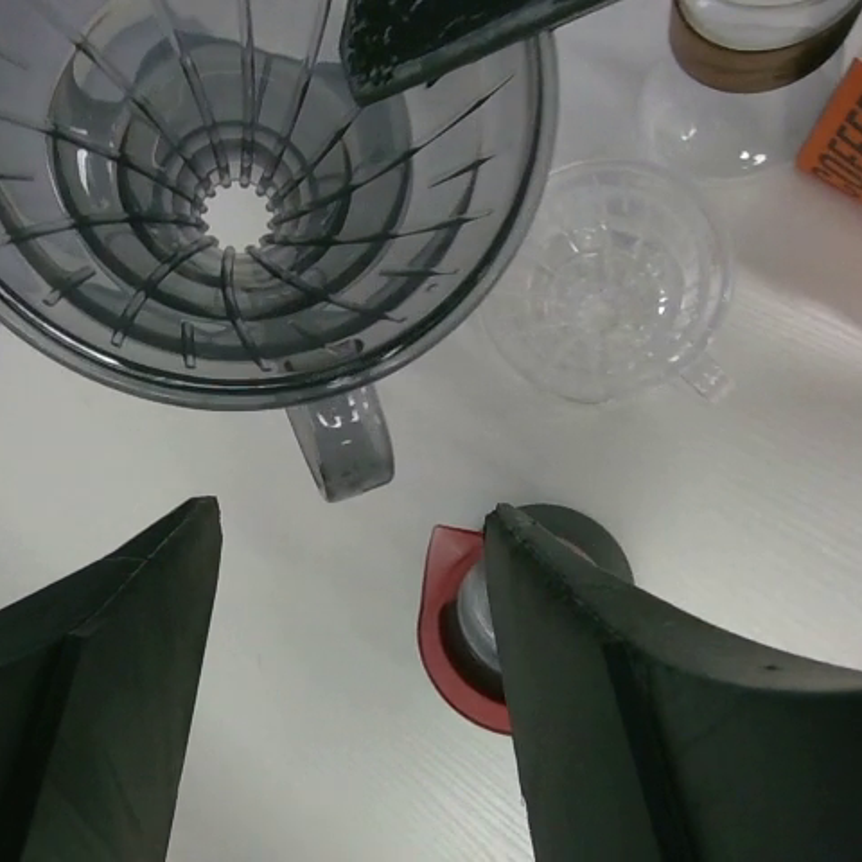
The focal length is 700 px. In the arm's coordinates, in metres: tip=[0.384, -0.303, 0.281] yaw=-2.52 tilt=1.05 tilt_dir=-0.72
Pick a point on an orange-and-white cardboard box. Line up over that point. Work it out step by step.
Orange-and-white cardboard box: pixel (855, 148)
Where the gripper would land: (526, 525)
Error right in the picture ≈ 0.147 m
Error up in the picture ≈ 0.152 m
Picture right, in the arm's axes = (cos(yaw), sin(yaw)) = (cos(-2.52), sin(-2.52)) = (-0.813, -0.582)
Picture up, in the arm's axes = (-sin(yaw), cos(yaw)) = (0.582, -0.813)
Move = error right × picture right + error up × picture up = 0.147 × (-0.813, -0.582) + 0.152 × (0.582, -0.813) = (-0.031, -0.209) m
New position = tip + move = (0.384, -0.303) + (-0.031, -0.209) = (0.353, -0.512) m
Length of the move = √((-0.031)² + (-0.209)²) = 0.211 m
Lined up to begin with (within 0.02 m)? 0.211 ≥ 0.02, so no
